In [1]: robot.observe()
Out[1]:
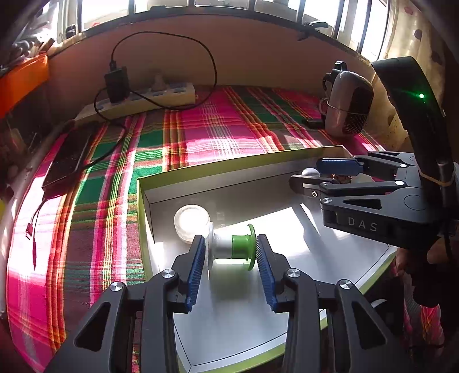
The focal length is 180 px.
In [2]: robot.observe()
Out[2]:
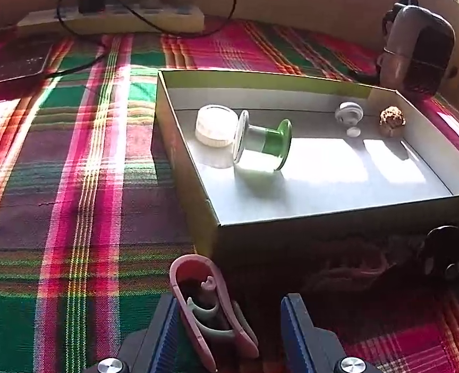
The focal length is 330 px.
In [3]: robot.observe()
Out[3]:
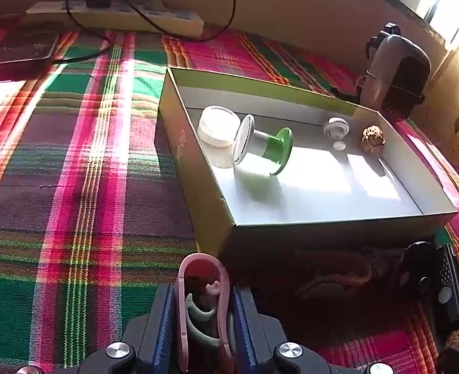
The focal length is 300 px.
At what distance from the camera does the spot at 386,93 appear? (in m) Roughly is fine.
The spot at 386,93 is at a depth of 0.37 m.
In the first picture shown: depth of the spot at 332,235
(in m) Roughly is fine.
The z-distance from the camera to the spot at 332,235 is 0.15 m.
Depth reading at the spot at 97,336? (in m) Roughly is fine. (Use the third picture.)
From the look of it, the spot at 97,336 is 0.10 m from the camera.
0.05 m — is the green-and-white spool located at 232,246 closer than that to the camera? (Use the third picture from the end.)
No.
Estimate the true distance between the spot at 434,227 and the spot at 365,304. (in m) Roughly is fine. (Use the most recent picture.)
A string stretched from the spot at 434,227 to the spot at 365,304 would measure 0.11 m.
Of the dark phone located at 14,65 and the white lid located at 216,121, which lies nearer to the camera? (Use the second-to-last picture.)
Weighing the dark phone located at 14,65 against the white lid located at 216,121 for camera distance, the nearer is the white lid.
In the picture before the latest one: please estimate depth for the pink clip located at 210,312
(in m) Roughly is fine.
The depth of the pink clip located at 210,312 is 0.12 m.
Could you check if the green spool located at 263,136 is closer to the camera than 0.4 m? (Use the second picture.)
Yes.
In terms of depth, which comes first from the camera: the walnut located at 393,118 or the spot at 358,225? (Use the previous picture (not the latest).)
Comparing the walnut located at 393,118 with the spot at 358,225, the nearer to the camera is the spot at 358,225.
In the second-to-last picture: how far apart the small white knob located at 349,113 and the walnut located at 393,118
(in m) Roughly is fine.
The direct distance between the small white knob located at 349,113 and the walnut located at 393,118 works out to 0.05 m.
